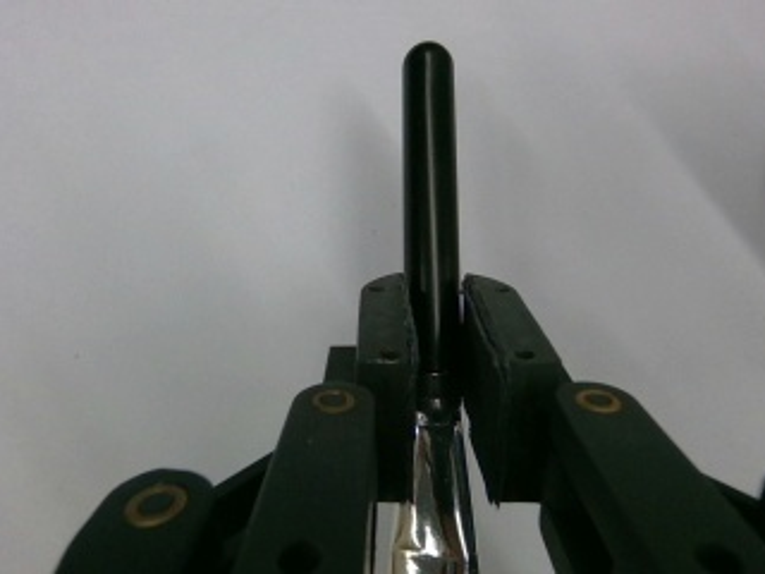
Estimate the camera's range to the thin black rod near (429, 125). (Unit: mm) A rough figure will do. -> 92mm
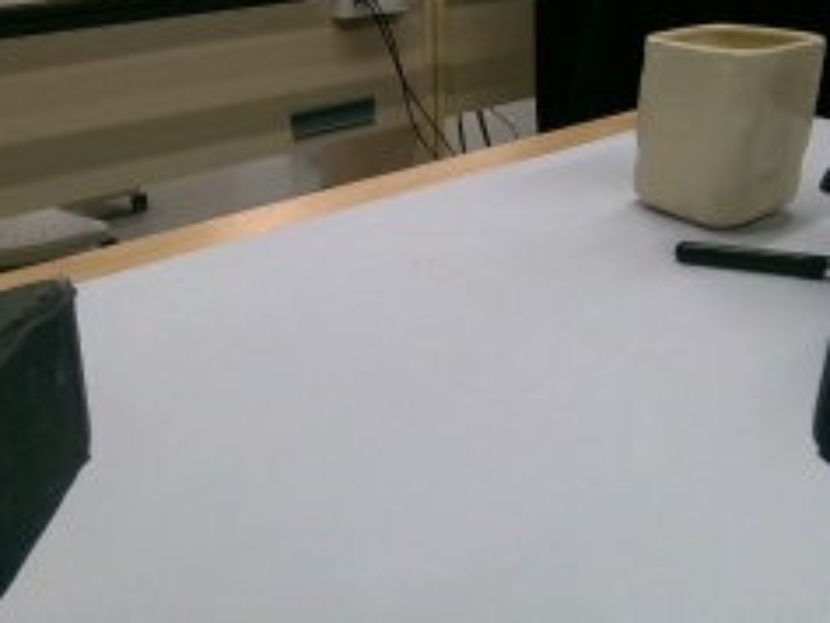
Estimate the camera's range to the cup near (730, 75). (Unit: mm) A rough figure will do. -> 416mm
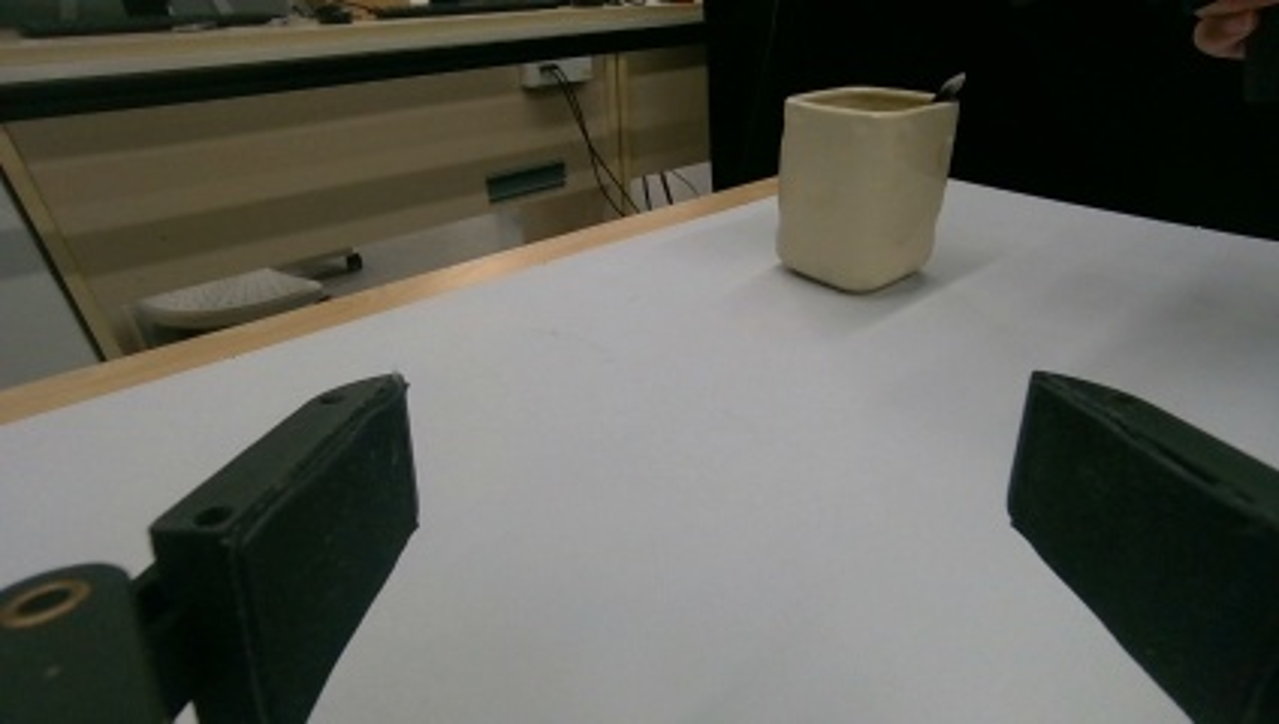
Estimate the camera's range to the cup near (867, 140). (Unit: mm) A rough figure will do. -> 353mm
